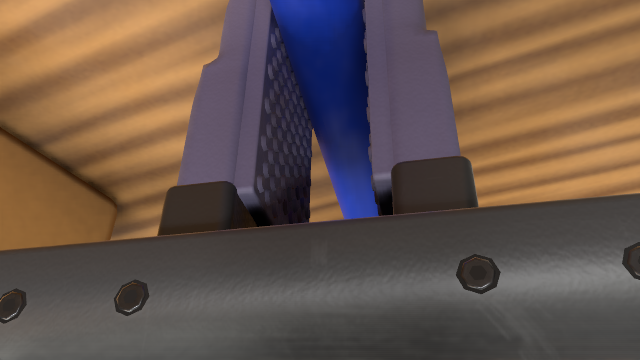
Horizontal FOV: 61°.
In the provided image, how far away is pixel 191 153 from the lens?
9.1cm

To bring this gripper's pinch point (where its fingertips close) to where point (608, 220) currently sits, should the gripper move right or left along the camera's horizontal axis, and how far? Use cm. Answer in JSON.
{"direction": "right", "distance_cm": 3.0}

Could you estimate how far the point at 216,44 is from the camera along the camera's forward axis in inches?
6.28

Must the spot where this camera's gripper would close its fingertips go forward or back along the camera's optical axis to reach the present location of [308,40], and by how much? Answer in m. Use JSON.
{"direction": "back", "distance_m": 0.022}

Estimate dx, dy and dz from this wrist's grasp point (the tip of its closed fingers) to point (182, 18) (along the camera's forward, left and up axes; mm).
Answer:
(25, 42, 13)

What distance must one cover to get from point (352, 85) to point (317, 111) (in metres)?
0.01

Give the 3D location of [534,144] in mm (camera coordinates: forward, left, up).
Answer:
(194, -76, 13)

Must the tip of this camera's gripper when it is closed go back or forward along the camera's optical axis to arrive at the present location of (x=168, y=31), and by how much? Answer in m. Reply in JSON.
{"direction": "forward", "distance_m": 0.029}

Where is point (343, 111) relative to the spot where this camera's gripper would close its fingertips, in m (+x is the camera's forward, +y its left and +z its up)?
(-0.006, -0.002, -0.017)

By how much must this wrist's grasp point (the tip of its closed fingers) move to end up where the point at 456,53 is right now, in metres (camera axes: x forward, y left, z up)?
(0.033, -0.037, 0.005)

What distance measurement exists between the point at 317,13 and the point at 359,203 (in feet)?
0.22

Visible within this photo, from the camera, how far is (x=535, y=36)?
154 mm

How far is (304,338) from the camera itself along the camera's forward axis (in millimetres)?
62

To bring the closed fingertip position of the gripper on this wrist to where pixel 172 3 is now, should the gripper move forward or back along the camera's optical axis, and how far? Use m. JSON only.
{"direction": "forward", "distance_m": 0.021}

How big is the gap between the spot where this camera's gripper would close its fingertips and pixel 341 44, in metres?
0.02

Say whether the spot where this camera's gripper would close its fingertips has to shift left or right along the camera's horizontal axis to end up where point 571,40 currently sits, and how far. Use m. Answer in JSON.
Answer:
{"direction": "right", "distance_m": 0.068}

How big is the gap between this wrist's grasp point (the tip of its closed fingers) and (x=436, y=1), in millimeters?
36

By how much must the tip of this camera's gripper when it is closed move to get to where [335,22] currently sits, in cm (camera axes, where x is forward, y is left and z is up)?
(-2.5, 0.1, -0.3)

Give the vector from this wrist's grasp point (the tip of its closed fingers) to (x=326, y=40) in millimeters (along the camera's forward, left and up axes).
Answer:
(-23, 2, -5)
